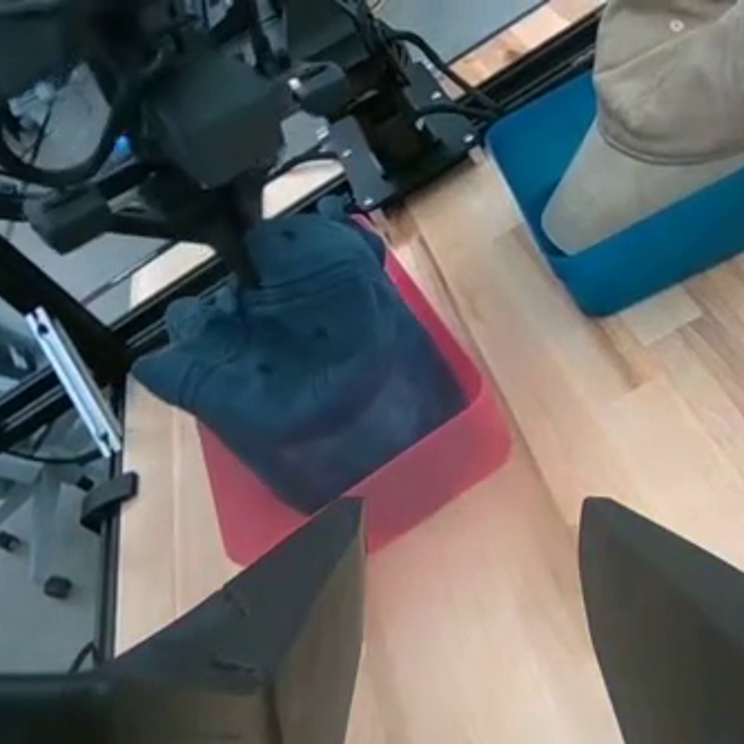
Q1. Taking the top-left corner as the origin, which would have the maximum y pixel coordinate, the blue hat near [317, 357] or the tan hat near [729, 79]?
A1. The blue hat

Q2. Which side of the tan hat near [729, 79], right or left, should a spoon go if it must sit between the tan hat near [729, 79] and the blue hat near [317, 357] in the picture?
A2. Left

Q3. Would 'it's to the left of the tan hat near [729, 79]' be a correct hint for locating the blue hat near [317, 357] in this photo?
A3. Yes

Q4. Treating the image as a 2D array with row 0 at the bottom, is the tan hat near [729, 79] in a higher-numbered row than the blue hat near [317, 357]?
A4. Yes

